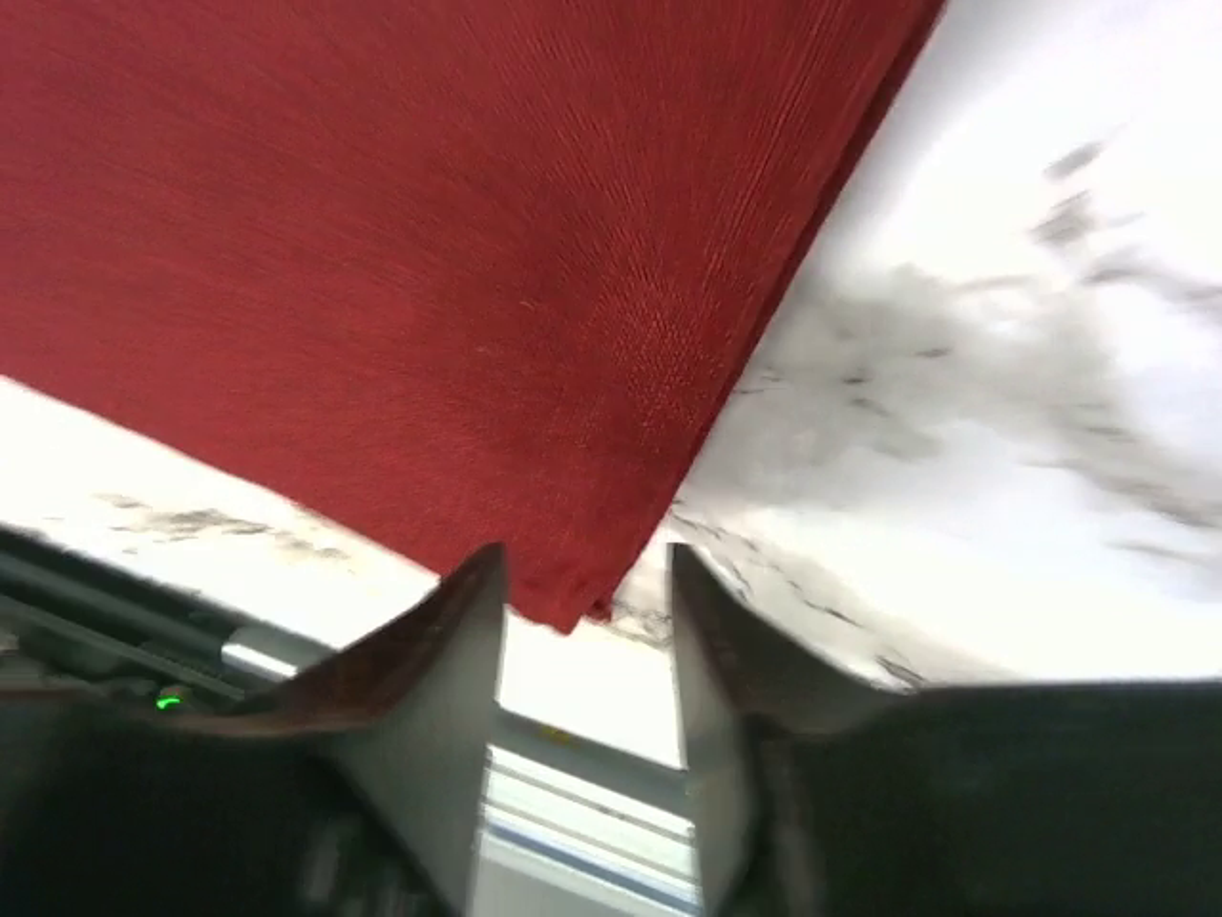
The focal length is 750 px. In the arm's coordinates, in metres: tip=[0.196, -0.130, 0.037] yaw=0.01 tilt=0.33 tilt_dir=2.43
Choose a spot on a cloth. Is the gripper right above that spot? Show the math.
Cloth: pixel (430, 266)
Where the gripper would land: (614, 489)
Error right in the picture: about -0.036 m
Error up in the picture: about 0.049 m
Picture right, in the arm's axes = (cos(yaw), sin(yaw)) = (cos(0.01), sin(0.01)) = (1.000, 0.010)
Picture up, in the arm's axes = (-sin(yaw), cos(yaw)) = (-0.010, 1.000)
Move = error right * picture right + error up * picture up = -0.036 * (1.000, 0.010) + 0.049 * (-0.010, 1.000) = (-0.036, 0.049) m
Target = tip + move = (0.196, -0.130) + (-0.036, 0.049) = (0.160, -0.081) m
Distance to move = sqrt((-0.036)^2 + 0.049^2) = 0.061 m
Lined up (within 0.02 m)? 0.061 >= 0.02, so no
